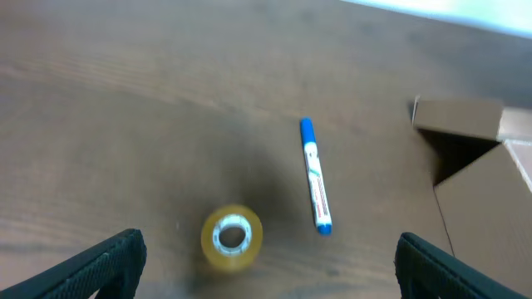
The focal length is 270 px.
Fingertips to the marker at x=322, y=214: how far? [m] 0.185m.
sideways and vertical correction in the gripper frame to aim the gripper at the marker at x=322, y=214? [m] 0.054m right, 0.104m down.
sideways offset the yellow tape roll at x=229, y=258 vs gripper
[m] 0.032m left.
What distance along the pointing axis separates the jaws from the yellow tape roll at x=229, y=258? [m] 0.096m.
